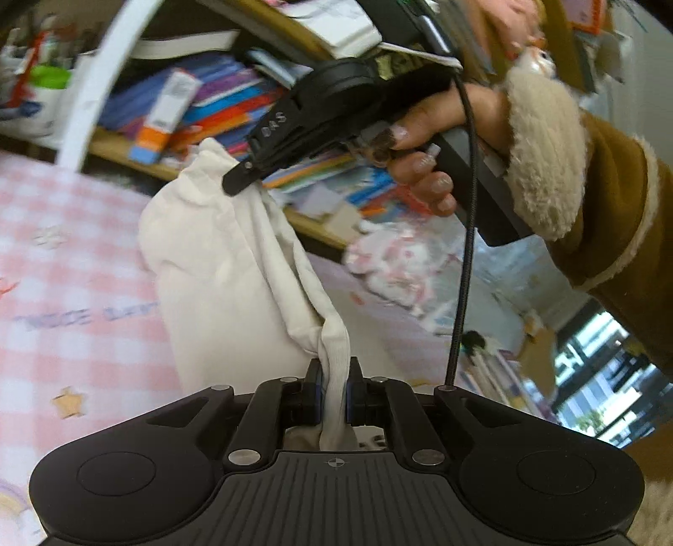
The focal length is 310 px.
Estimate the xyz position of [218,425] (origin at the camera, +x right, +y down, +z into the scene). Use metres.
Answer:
(-0.031, 0.035, 0.073)

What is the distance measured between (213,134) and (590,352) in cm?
384.0

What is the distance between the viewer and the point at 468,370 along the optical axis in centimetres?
69.7

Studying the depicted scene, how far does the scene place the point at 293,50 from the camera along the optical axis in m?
0.426

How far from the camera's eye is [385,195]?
72.6 cm

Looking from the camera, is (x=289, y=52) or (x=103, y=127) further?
(x=289, y=52)

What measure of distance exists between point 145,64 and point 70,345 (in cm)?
43.0

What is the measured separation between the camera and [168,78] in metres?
0.352

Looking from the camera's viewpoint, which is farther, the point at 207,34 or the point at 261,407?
the point at 207,34

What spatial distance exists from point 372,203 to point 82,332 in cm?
64.9

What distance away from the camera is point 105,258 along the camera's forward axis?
26.2 centimetres

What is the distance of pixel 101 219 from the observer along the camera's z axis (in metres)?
0.292

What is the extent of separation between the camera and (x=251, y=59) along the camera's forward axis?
1.244 feet

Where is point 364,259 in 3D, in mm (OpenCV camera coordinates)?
(57, -65, 663)

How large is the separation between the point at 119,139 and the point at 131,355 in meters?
0.375

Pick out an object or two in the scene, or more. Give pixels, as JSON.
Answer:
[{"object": "cream-white garment", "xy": [219, 261]}, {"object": "pink checked table cover", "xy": [63, 251]}]

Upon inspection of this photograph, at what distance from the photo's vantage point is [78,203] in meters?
0.276
